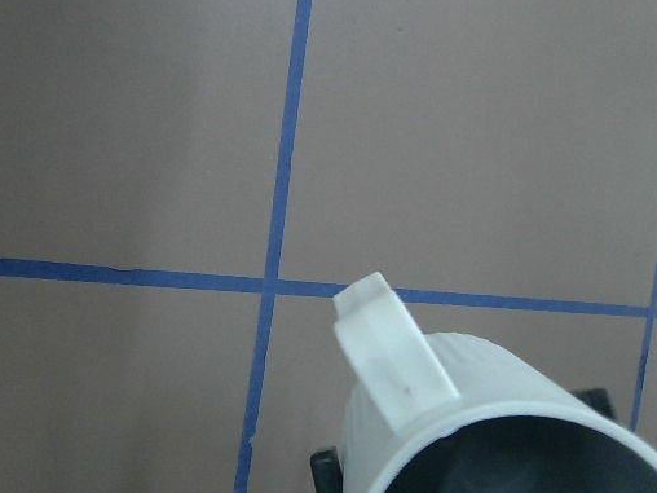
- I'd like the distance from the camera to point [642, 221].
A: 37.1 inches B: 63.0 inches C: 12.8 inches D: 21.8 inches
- D
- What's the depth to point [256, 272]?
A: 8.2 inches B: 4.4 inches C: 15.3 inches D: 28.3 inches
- C
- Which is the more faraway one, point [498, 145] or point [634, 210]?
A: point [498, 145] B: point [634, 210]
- B
